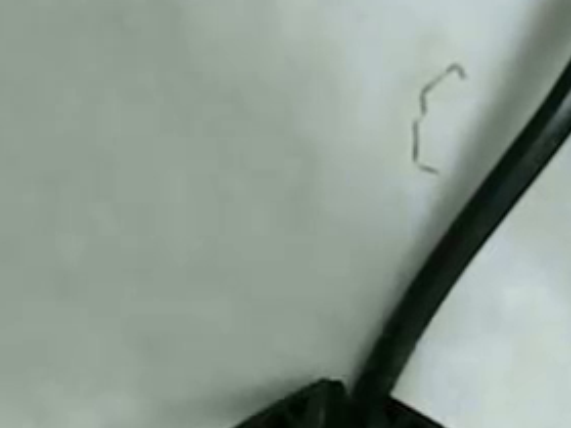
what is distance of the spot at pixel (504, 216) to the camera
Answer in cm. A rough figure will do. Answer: I'd estimate 11 centimeters.
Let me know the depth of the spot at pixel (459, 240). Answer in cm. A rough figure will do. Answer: I'd estimate 11 centimeters.
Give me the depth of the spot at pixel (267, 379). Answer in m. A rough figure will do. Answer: I'd estimate 0.12 meters.
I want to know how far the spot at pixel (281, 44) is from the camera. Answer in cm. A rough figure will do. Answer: 11 centimeters or so.
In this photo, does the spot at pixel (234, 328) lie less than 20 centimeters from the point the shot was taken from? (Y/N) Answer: Y
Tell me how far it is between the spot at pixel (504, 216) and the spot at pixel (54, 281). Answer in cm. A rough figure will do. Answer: About 6 centimeters, straight-line.
